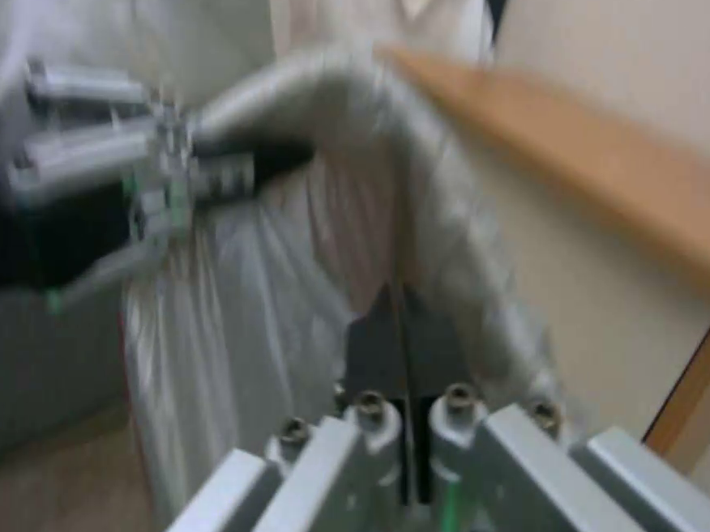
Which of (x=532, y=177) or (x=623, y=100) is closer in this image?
(x=532, y=177)

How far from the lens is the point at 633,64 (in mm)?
535

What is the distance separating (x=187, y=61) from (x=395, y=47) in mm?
295

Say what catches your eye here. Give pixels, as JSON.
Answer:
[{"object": "bag", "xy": [245, 298]}]

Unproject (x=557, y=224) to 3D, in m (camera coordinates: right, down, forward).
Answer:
(0.158, -0.024, 0.302)

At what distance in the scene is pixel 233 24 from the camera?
0.369 meters

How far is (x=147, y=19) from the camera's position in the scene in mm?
373

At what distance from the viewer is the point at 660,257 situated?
0.235 m

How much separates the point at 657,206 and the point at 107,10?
1.529 ft

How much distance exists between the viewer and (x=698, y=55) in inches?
18.55

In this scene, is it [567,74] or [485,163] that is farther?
[567,74]

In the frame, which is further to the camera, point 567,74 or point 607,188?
point 567,74

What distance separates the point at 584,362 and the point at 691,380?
0.067 metres

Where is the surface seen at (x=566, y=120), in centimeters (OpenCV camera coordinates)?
(23.0, -11.9, 41.8)

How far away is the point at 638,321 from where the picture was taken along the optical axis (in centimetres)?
26.1

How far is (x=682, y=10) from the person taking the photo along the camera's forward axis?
0.481 metres

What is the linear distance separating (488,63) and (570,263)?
1.564 ft

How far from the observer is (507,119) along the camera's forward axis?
35.7 centimetres
